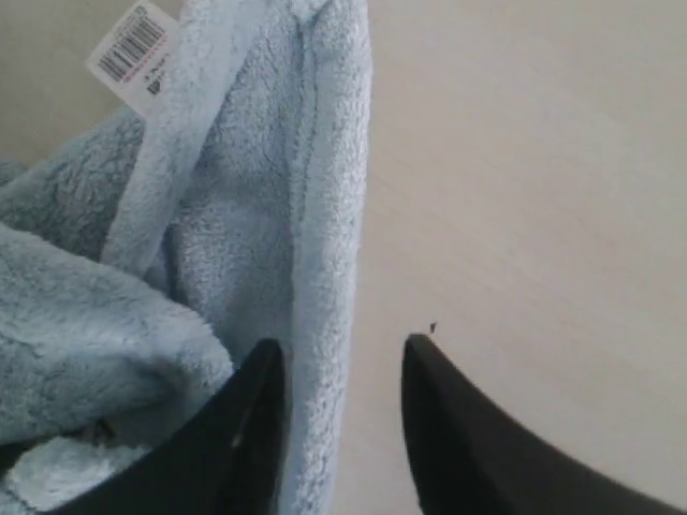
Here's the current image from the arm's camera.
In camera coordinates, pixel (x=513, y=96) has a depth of 5.7 in.
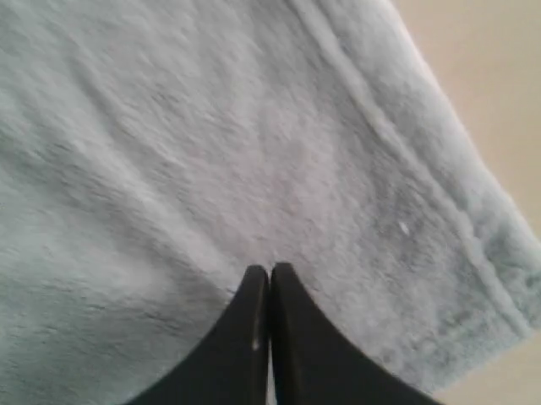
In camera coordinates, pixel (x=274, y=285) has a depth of 4.1 in.
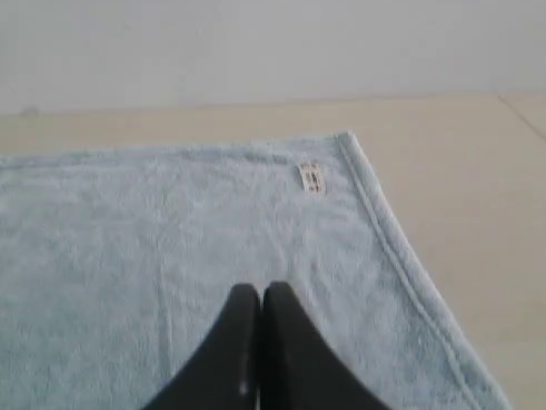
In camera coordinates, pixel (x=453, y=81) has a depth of 22.0 in.
